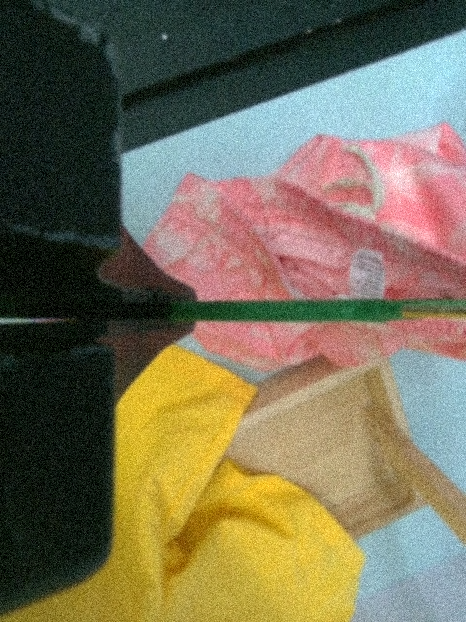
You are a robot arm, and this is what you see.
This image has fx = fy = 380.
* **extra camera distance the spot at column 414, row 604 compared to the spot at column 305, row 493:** 8.7 centimeters.
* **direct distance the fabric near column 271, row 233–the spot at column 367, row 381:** 22.7 centimeters.
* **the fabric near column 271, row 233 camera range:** 34.1 centimeters.
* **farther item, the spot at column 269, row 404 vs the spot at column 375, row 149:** The spot at column 269, row 404.
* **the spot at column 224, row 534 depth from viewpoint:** 42.0 centimeters.
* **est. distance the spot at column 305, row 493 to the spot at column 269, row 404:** 16.5 centimeters.
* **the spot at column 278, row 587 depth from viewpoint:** 44.8 centimeters.
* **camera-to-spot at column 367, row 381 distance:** 45.2 centimeters.
